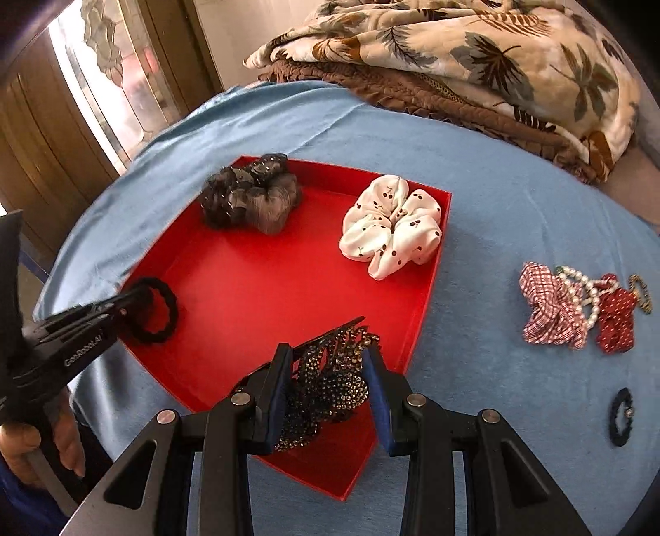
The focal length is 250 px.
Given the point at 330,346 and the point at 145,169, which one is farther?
the point at 145,169

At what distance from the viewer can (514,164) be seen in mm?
267

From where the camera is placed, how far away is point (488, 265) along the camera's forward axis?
0.19 metres

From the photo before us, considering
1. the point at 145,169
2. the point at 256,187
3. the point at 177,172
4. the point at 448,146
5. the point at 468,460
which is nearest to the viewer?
the point at 468,460

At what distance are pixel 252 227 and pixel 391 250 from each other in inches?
5.52

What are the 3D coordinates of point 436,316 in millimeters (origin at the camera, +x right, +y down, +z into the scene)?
(82, 23, 175)

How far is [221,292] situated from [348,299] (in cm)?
10.6

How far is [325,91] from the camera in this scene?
0.40 meters

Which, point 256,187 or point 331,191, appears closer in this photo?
point 256,187

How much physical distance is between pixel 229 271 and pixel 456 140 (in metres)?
0.37

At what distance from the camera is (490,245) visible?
201 mm

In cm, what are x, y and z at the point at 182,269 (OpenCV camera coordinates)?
(-14.0, -1.6, 22.0)

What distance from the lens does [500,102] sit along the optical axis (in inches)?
10.25

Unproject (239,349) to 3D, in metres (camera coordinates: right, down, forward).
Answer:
(-0.063, 0.047, 0.174)

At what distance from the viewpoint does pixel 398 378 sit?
8.9cm

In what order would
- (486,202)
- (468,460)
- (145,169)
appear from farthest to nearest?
(145,169) > (486,202) > (468,460)

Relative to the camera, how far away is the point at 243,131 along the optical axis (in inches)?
15.27

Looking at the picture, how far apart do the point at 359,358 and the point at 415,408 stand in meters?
0.05

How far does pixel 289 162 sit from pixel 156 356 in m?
0.22

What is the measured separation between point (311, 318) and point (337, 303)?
22 millimetres

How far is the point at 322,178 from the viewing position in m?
0.24

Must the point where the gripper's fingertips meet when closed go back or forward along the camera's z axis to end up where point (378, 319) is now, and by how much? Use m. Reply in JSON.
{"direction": "forward", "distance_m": 0.046}

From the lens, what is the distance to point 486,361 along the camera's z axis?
151 millimetres

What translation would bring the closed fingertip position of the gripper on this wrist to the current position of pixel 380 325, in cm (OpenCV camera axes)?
(3.7, -0.9, 4.4)

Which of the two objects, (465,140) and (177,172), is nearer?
(465,140)

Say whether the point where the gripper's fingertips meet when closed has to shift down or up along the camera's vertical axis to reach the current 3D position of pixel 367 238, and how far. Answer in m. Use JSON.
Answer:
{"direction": "up", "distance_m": 0.070}

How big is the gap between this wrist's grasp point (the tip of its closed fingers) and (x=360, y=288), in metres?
0.07
